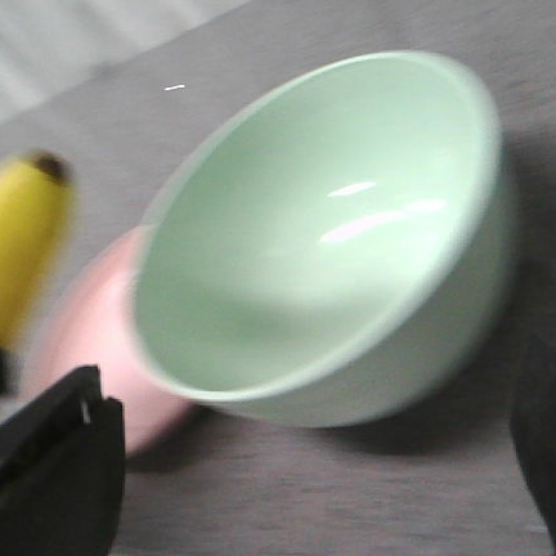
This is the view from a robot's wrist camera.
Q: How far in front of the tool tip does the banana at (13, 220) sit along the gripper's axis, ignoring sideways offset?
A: 4.5 in
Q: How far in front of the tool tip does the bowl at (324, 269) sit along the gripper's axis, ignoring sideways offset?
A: 9.6 in
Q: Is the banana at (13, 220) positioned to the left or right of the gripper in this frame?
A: left
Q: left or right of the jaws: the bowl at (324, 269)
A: right
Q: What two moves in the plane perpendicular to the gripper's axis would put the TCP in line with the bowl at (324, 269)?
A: right: 0.4 in, down: 3.2 in
